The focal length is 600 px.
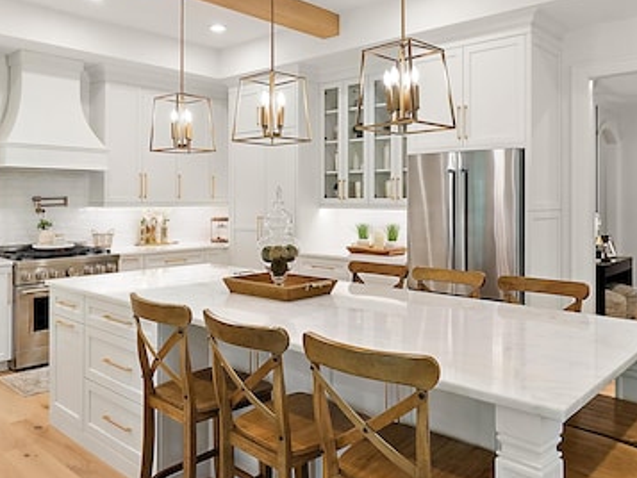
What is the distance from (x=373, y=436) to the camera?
168 cm

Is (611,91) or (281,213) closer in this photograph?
(281,213)

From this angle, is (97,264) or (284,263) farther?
(97,264)

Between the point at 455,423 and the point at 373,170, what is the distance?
364 cm

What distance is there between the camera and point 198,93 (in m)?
6.40

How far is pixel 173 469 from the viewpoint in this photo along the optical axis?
8.65ft

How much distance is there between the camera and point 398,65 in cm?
234

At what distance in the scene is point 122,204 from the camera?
5661 mm

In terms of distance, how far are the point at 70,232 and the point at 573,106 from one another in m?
4.56

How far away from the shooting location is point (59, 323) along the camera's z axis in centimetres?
343

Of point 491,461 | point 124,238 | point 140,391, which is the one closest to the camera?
point 491,461

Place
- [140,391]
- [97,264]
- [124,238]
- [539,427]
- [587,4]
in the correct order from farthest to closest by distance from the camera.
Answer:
[124,238] > [97,264] > [587,4] > [140,391] > [539,427]

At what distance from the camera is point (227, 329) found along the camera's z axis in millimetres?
1977

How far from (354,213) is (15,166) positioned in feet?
10.3

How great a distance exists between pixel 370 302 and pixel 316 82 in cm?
352

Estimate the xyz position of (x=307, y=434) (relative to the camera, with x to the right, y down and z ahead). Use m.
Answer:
(-0.04, 0.64, 2.06)

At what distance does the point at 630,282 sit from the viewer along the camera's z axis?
7.77 meters

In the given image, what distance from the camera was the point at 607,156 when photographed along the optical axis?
8029mm

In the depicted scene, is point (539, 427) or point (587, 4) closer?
point (539, 427)

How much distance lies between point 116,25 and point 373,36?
227 centimetres

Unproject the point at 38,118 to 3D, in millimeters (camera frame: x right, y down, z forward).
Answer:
(-2388, -1028, 4981)

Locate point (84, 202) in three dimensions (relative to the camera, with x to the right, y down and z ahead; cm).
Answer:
(-224, -36, 567)

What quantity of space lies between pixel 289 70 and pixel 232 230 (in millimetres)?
1798
